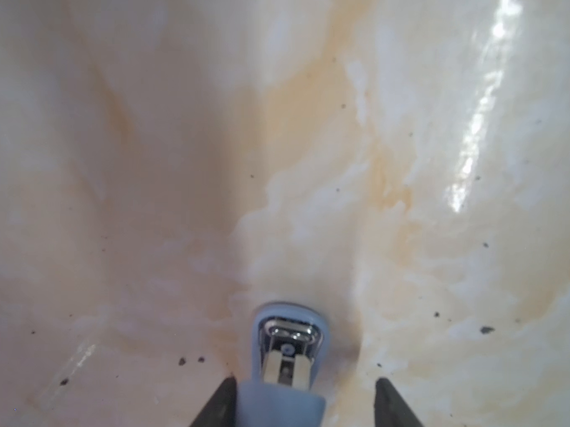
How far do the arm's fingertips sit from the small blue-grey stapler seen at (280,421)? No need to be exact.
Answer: 2 centimeters.
